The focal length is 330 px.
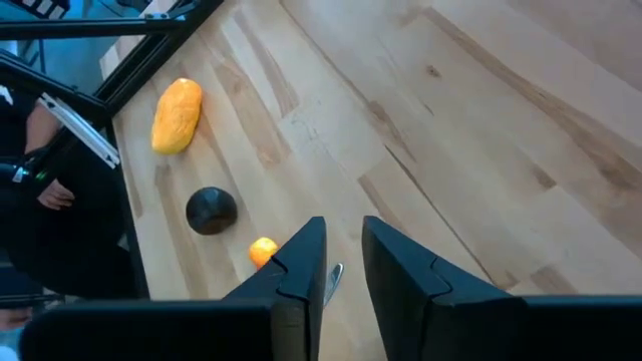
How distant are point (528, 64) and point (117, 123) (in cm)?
63.6

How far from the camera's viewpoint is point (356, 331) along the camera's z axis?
297mm

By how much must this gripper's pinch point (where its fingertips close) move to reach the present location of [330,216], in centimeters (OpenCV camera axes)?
(0.1, 2.0, 23.3)

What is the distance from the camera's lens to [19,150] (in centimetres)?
105.5

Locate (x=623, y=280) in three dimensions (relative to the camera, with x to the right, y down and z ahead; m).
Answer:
(0.210, 0.070, 0.224)

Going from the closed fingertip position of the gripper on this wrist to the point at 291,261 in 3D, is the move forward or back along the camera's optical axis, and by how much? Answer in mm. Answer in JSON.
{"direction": "back", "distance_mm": 36}

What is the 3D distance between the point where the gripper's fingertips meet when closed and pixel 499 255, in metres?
0.208

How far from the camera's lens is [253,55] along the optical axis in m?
0.470

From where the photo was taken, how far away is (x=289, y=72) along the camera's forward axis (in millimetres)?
426

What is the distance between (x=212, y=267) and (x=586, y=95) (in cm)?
41.2

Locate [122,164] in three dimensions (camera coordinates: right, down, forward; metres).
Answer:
(-0.334, -0.025, 0.551)

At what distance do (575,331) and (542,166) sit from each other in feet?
0.905

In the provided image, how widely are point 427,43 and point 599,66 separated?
14.8 cm

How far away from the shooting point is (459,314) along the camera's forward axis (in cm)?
4.9

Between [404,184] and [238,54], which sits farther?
[238,54]

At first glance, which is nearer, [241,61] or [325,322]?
[325,322]

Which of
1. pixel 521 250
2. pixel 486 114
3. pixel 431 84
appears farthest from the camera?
pixel 431 84

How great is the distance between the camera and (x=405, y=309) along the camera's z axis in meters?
0.069

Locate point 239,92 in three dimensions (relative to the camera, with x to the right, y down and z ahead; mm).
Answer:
(-113, -123, 462)

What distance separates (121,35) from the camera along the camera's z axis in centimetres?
50.8

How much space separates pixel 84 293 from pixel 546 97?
1536 mm

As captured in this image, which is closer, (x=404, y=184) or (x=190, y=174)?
(x=404, y=184)

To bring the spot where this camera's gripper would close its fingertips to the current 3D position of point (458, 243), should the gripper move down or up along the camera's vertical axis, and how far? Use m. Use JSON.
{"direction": "down", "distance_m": 0.036}

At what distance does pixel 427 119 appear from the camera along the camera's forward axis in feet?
1.053

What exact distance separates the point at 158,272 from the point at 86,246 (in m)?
1.016

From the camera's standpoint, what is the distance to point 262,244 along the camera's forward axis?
0.346 meters

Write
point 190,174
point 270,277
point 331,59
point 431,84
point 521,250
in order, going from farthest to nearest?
1. point 190,174
2. point 331,59
3. point 431,84
4. point 521,250
5. point 270,277
